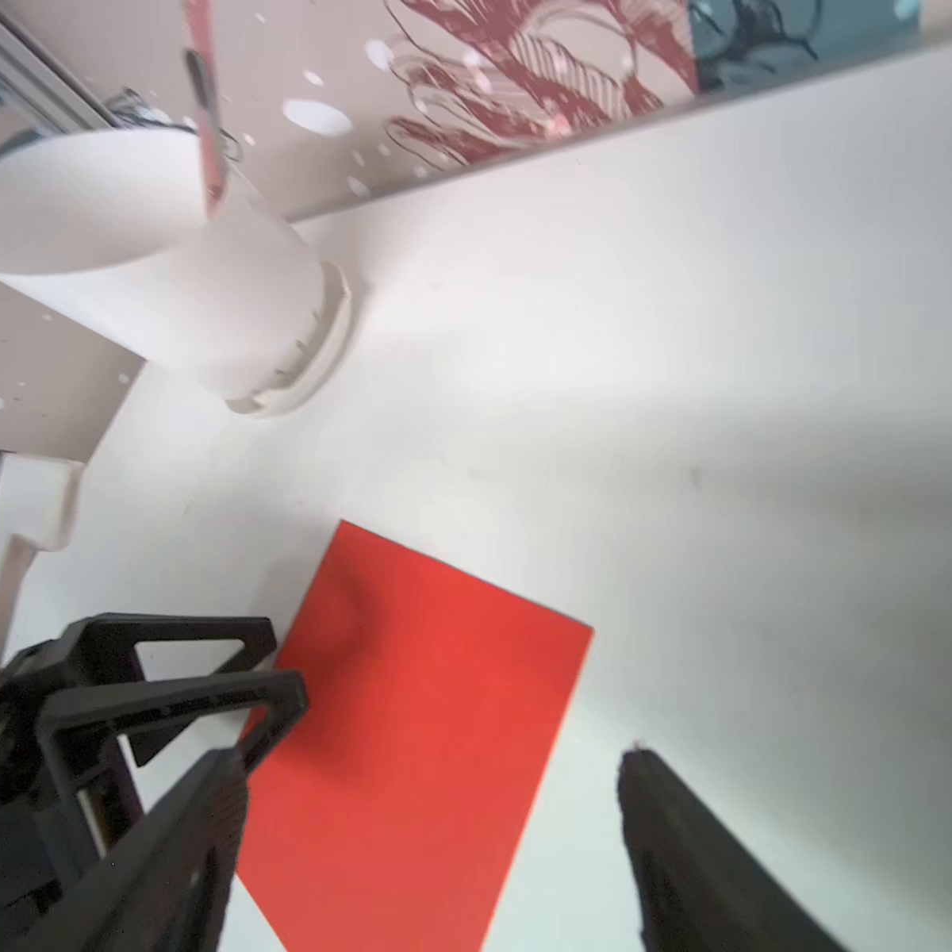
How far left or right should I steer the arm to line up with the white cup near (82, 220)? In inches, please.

8.1 inches left.

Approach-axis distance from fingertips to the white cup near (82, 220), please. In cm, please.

Approximately 28.0 centimetres.

